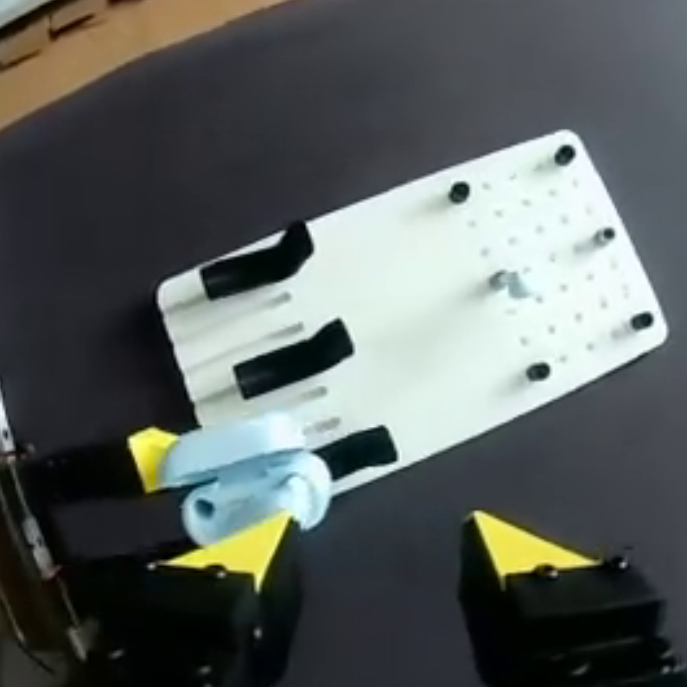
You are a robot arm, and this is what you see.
> What does the board at pixel (457, 333) measure across, in inches? Just the number.
6.2
> Nearer to camera: the case at pixel (250, 480), or the board at pixel (457, 333)?
case
> I'm wondering how far the case at pixel (250, 480) is from the board at pixel (457, 333). I need it in inches. Just the number.
7.4
